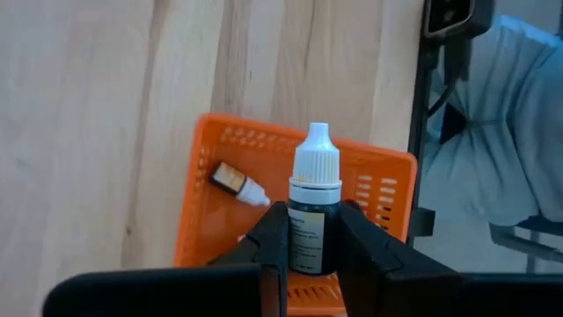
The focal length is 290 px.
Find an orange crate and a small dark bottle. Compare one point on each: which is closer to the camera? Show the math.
Orange crate: pixel (255, 144), depth ≈ 20.7 cm
Small dark bottle: pixel (315, 183), depth ≈ 8.8 cm
Comparison: 8.8 < 20.7
Closer to the camera: small dark bottle
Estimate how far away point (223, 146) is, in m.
0.212
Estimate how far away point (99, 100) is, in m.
0.188
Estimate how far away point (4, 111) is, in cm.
17.2
